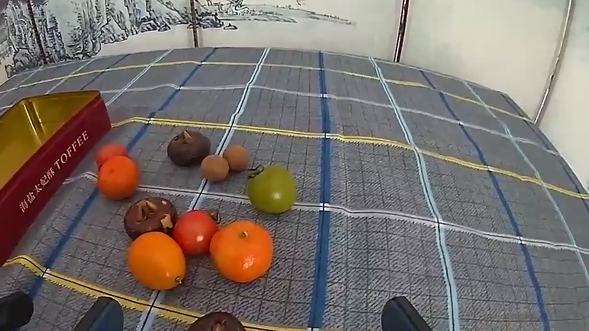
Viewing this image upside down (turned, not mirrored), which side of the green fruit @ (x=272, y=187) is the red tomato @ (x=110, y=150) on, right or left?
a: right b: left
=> a
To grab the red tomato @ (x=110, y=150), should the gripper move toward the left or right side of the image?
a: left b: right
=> a
